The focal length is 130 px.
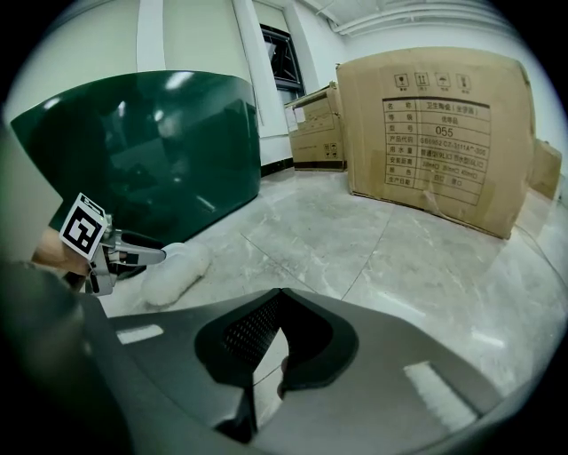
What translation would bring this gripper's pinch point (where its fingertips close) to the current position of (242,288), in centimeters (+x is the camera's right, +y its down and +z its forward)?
(-6.5, 6.1, 11.7)

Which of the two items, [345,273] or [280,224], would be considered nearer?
[345,273]

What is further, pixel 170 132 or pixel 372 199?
pixel 372 199

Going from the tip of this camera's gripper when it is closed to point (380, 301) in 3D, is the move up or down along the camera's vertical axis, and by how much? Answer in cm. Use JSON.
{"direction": "down", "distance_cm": 5.5}

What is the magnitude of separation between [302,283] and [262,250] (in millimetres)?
128

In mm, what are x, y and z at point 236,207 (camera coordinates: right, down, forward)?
(-195, -74, 545)

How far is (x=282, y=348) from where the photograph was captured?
0.134m

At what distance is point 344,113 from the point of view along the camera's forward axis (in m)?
0.315

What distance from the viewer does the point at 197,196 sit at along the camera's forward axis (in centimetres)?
38.8

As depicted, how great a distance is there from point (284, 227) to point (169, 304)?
0.325 metres

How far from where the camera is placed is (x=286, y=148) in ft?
3.863

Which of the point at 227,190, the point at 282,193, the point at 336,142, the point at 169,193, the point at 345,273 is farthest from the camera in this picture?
the point at 336,142

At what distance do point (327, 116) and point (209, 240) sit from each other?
86.6 centimetres

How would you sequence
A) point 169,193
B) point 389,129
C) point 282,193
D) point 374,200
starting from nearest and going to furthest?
point 389,129
point 169,193
point 374,200
point 282,193

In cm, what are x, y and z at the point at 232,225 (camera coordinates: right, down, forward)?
(-17.0, 0.0, 44.3)

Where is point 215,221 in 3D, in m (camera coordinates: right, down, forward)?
(-0.268, -0.014, 0.500)

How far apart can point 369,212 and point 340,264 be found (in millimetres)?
208

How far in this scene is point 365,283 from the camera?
0.181 meters

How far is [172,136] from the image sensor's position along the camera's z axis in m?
0.264

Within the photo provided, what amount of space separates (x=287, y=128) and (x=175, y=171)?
881mm

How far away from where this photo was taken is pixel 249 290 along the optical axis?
0.716 feet

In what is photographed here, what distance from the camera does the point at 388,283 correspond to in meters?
0.168

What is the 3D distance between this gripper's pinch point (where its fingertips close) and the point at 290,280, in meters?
0.124

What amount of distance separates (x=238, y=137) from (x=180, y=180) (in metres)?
0.257

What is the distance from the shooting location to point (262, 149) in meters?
1.038

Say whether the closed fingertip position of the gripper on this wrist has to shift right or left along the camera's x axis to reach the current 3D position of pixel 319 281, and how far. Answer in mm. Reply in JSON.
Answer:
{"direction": "right", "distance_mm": 68}

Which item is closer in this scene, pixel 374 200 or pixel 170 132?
pixel 170 132
